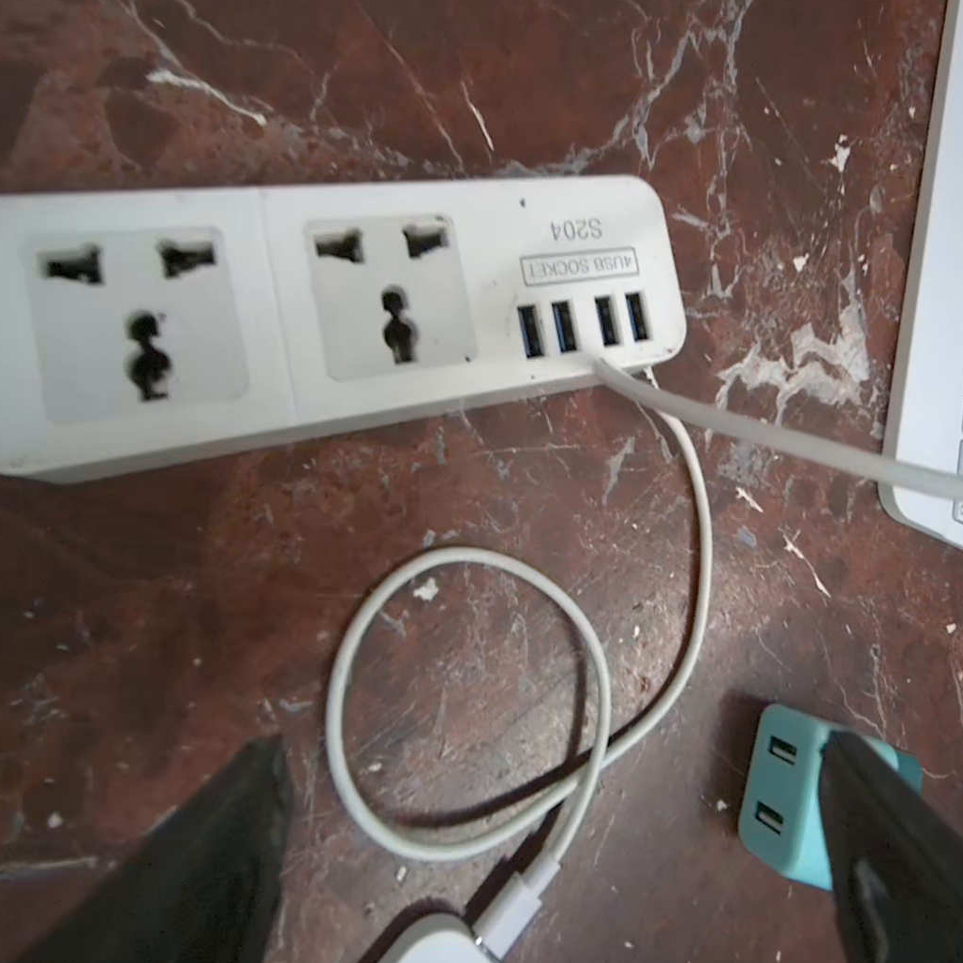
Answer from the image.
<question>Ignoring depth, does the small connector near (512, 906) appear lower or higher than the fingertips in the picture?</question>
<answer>lower</answer>
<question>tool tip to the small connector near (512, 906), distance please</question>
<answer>roughly 9 centimeters</answer>
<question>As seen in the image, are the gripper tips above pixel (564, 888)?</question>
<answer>yes</answer>
